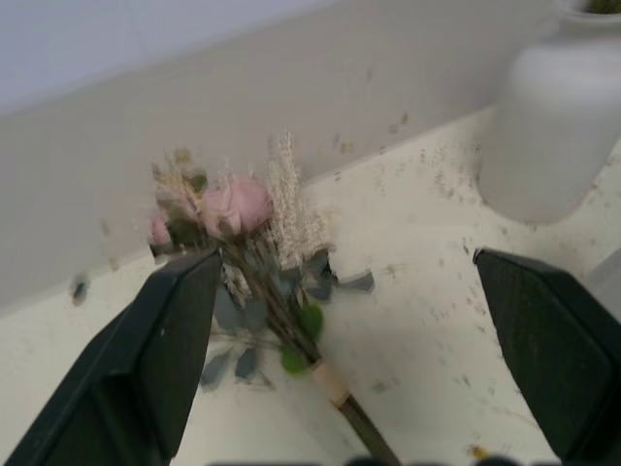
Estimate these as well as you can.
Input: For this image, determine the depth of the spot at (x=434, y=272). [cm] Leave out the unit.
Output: 28.5
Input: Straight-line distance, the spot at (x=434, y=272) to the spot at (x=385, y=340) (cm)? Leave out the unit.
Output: 6.7
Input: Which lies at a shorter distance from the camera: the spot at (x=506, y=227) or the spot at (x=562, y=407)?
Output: spot at (x=562, y=407)
